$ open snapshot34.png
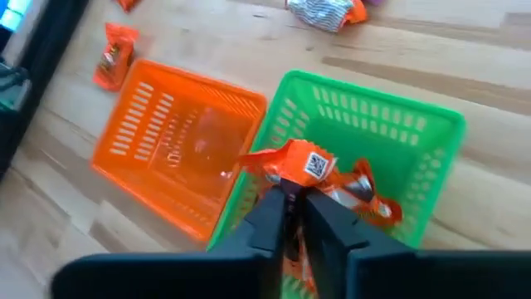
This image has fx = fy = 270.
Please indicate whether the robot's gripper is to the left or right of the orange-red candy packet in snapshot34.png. Right
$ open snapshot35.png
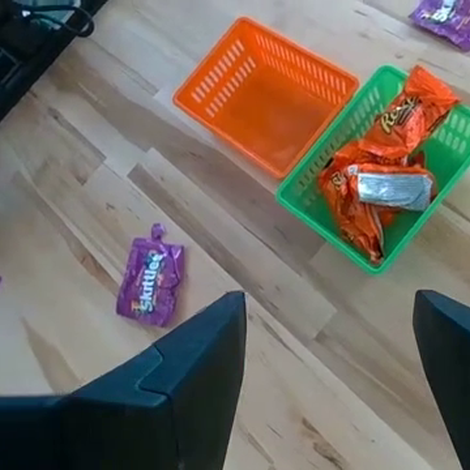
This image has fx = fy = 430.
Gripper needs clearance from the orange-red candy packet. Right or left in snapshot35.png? Left
